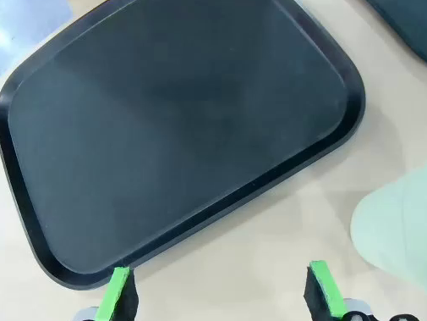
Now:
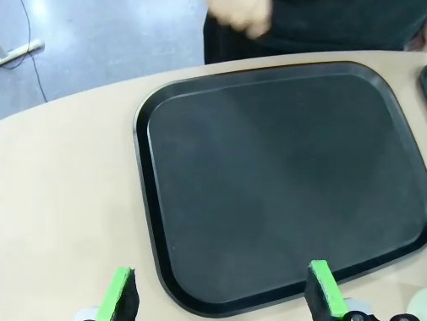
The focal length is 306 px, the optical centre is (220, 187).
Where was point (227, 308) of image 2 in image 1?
[104, 276]
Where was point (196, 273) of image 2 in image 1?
[71, 246]
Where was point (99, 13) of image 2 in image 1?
[36, 18]
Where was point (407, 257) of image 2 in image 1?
[330, 156]
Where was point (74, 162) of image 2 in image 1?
out of view
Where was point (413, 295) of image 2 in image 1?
[354, 205]
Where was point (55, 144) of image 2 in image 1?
out of view
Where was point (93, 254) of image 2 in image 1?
out of view
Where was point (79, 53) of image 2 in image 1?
hidden
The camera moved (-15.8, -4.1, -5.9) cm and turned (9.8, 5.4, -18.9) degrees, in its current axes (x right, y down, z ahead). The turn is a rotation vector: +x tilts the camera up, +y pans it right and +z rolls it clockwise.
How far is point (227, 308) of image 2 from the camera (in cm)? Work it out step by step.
Match in image 1: (104, 276)
Lens distortion: too large to triangulate
Depth ≈ 28.3 cm
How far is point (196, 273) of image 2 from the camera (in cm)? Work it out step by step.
Match in image 1: (71, 246)
Lens distortion: too large to triangulate
Depth ≈ 29.7 cm
